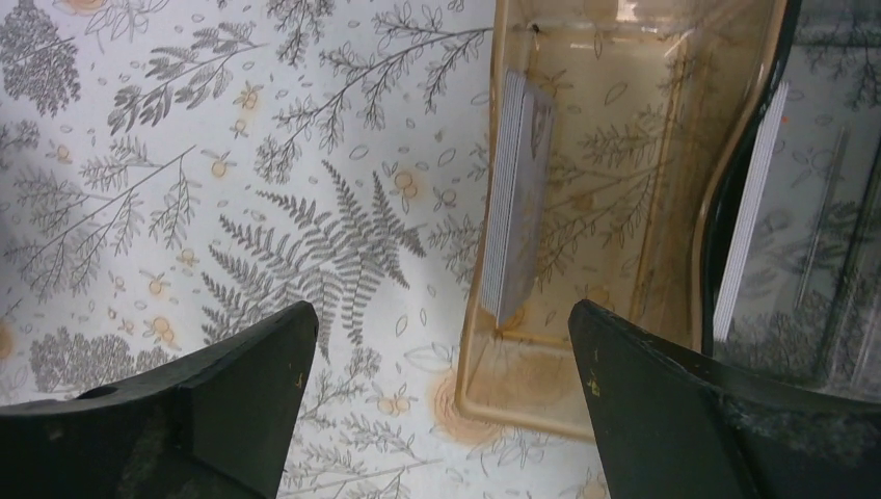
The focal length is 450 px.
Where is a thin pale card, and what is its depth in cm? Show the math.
Position in the image: (527, 104)
Opposite edges: (501, 323), (531, 83)
Size in pixels = sqrt((531 - 501)^2 + (323 - 83)^2) = 242 px
True size: about 8.8 cm
Depth = focal length * true size / size in pixels = 450 * 8.8 / 242 = 16.4 cm
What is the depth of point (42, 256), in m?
0.28
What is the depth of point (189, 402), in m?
0.08
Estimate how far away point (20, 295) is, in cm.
29.4
